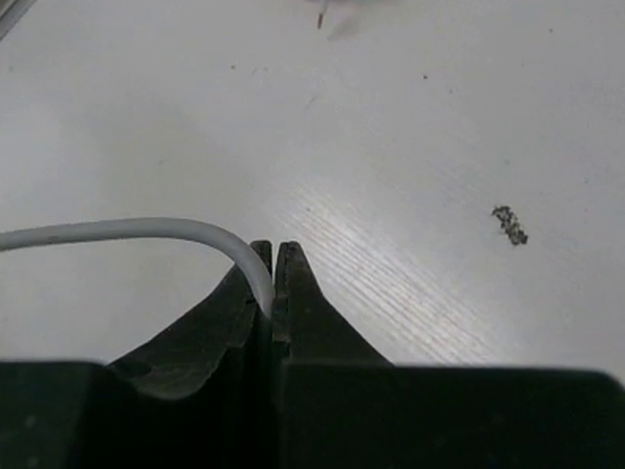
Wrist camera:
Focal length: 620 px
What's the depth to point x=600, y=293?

Its depth is about 35.4 centimetres.

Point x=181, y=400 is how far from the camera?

4.3 centimetres from the camera.

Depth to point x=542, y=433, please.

Maybe 3.2 centimetres.

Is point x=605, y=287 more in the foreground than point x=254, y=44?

yes

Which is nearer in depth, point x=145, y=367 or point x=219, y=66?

The nearer one is point x=145, y=367.

